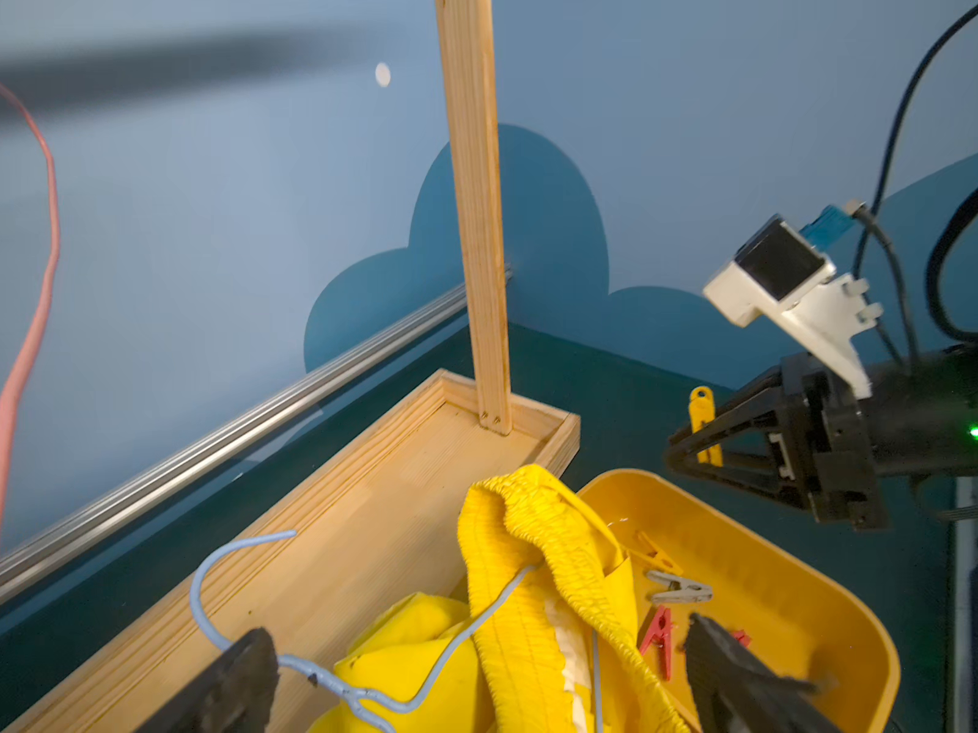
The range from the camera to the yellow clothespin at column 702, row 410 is 10.8 inches.
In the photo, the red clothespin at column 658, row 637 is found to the right of the gripper.
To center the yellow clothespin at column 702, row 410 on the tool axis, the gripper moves 5.9 inches to the right and 1.7 inches down.
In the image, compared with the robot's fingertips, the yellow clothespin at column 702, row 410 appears higher.
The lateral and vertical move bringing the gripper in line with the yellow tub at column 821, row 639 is 11.0 inches to the right and 8.9 inches down.
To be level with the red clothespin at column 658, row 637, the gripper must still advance 6.6 inches.
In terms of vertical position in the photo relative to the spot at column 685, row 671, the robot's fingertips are further up.
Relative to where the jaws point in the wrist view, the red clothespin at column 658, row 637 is 9.6 inches down.
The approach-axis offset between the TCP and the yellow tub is 6.0 inches.
